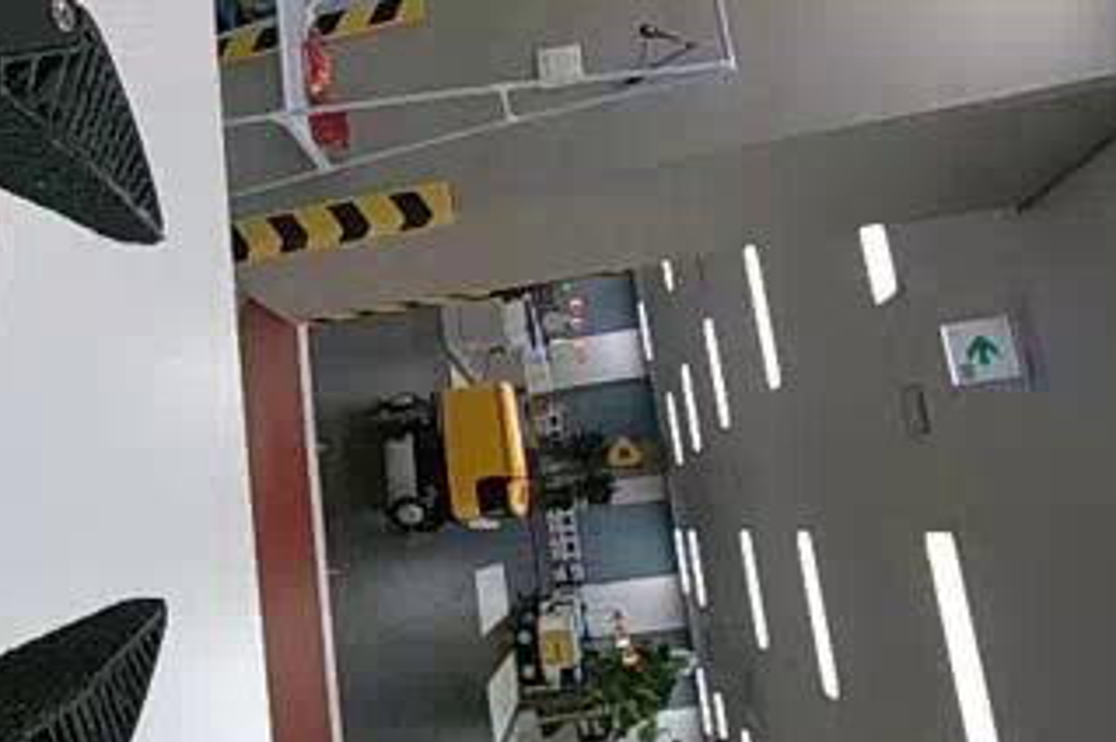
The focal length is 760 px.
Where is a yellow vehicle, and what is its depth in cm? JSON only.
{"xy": [456, 435], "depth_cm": 414.2}
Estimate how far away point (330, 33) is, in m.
2.309
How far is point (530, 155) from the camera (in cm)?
211.9
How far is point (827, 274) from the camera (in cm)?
468.4
